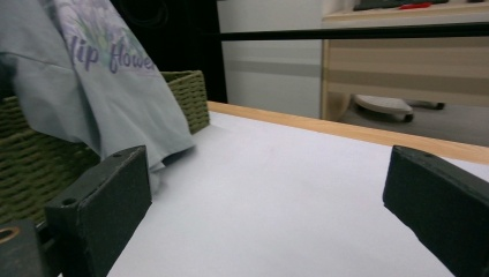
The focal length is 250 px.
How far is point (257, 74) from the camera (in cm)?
172.0
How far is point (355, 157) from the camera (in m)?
0.388
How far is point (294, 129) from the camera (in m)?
0.493
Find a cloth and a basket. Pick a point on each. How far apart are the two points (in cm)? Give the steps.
Cloth: pixel (97, 100), depth ≈ 32.1 cm
Basket: pixel (45, 162), depth ≈ 32.6 cm
Gap in the image plane ≈ 10.7 cm
Depth gap = 32.6 − 32.1 = 0.5 cm
Straight-line distance = √(gap in the image plane² + depth gap²) = √(10.7² + 0.5²) = 10.7 cm
